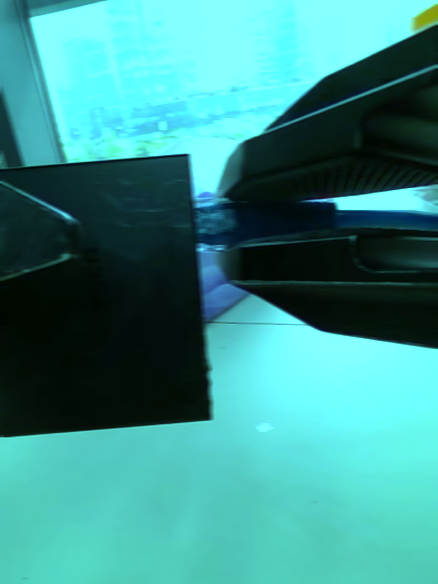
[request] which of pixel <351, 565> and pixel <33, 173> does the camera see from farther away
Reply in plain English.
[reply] Depth comparison of pixel <351, 565> and pixel <33, 173>: the farther is pixel <351, 565>.
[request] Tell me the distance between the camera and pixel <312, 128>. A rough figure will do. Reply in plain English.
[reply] The camera is separated from pixel <312, 128> by 66 mm.
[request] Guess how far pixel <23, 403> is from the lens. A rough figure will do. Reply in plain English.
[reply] The image puts pixel <23, 403> at a depth of 81 mm.
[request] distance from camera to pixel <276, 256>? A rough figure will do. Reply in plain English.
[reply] Pixel <276, 256> has a depth from the camera of 76 mm.
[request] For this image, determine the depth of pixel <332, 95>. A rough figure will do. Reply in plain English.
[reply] In this image, the depth of pixel <332, 95> is roughly 67 mm.
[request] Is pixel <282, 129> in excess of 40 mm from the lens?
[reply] Yes.
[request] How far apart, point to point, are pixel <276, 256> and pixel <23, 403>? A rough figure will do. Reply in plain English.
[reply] Measured point to point, pixel <276, 256> and pixel <23, 403> are 56 mm apart.
